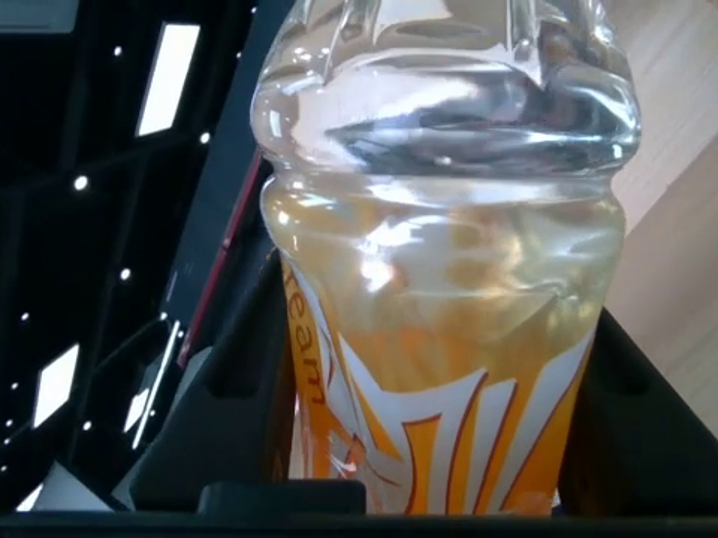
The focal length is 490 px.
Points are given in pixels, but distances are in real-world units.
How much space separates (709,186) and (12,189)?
9.624 ft

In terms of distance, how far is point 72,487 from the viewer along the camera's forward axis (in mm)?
565

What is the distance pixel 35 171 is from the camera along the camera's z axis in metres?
2.535

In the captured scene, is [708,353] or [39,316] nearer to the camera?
[708,353]

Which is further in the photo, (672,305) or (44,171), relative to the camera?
(44,171)

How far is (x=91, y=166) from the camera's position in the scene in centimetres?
280.5

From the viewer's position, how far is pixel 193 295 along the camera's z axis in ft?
7.369

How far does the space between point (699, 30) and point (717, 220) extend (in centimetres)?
12.4

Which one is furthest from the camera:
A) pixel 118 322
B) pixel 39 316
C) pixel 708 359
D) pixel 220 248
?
pixel 118 322

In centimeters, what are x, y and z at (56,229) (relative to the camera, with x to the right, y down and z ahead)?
(-173.5, -22.8, 286.4)

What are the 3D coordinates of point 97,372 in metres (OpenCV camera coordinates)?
(-2.186, 0.873, 4.183)

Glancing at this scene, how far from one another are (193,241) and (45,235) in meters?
1.263

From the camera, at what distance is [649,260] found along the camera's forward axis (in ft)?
1.188

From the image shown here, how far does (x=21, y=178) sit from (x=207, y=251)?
45.74 inches

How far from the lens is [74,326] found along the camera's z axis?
3.540 meters

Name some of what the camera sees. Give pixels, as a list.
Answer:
- bottle (446, 299)

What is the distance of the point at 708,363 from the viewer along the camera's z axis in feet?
0.822

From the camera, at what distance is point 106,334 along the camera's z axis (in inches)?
154.57
